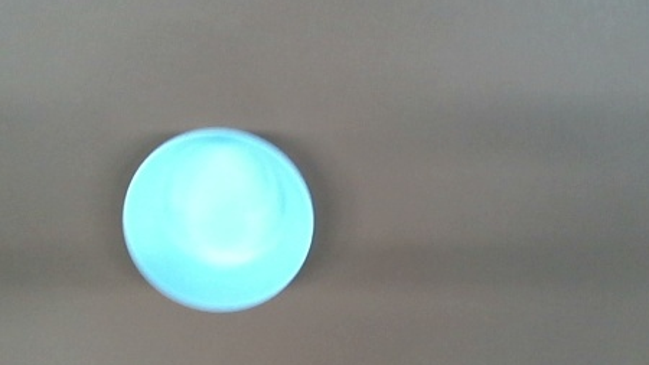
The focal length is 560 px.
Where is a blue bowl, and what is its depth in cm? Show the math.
Location: (219, 220)
Edges: (123, 220), (313, 220)
Size in pixels = 313 − 123 = 190 px
True size ≈ 12.1 cm
Distance = focal length × true size ÷ size in pixels = 560 × 12.1 ÷ 190 = 35.7 cm
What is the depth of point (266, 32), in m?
0.352
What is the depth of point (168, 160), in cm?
36.2
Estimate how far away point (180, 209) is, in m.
0.391
